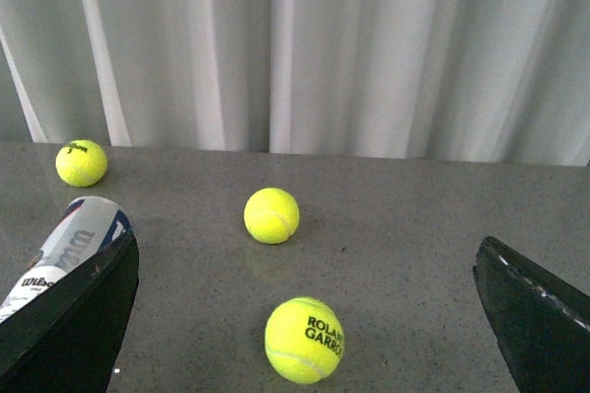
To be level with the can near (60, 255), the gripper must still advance 17 cm.
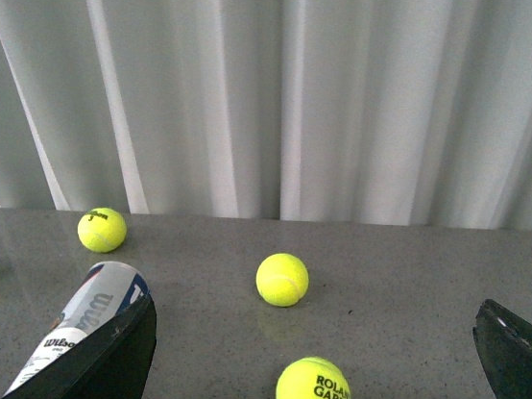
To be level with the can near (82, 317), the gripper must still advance 17 cm.
